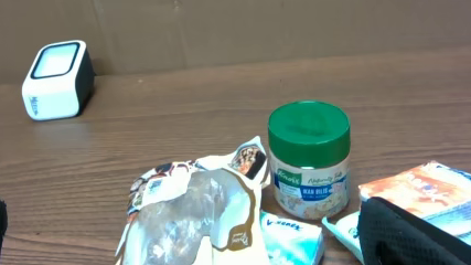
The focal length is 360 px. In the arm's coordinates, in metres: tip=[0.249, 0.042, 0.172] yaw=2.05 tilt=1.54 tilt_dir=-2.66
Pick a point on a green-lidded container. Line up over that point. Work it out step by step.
Green-lidded container: at (308, 123)
Where the gripper would land: below the image
Gap right in the image ≈ 0.080 m
Gap up in the image ≈ 0.179 m
Image right, in the arm's axes = (cos(yaw), sin(yaw)) = (cos(2.05), sin(2.05)) = (-0.461, 0.887)
Image up, in the arm's axes = (-sin(yaw), cos(yaw)) = (-0.887, -0.461)
Move = gap right · image right + gap up · image up = 0.080 · (-0.461, 0.887) + 0.179 · (-0.887, -0.461) = (-0.196, -0.012) m
Target = tip + move = (0.249, 0.042) + (-0.196, -0.012) = (0.053, 0.030) m
Distance to move = √((-0.196)² + (-0.012)²) = 0.196 m
Lined up already (within 0.02 m)? 0.196 ≥ 0.02, so no
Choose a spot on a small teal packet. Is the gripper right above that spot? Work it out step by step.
Small teal packet: at (293, 239)
Where the gripper would land: below the image
Gap right in the image ≈ 0.050 m
Gap up in the image ≈ 0.115 m
Image right, in the arm's axes = (cos(yaw), sin(yaw)) = (cos(2.05), sin(2.05)) = (-0.461, 0.887)
Image up, in the arm's axes = (-sin(yaw), cos(yaw)) = (-0.887, -0.461)
Move = gap right · image right + gap up · image up = 0.050 · (-0.461, 0.887) + 0.115 · (-0.887, -0.461) = (-0.125, -0.009) m
Target = tip + move = (0.249, 0.042) + (-0.125, -0.009) = (0.124, 0.033) m
Distance to move = √((-0.125)² + (-0.009)²) = 0.125 m
Lined up (within 0.02 m)? 0.125 ≥ 0.02, so no
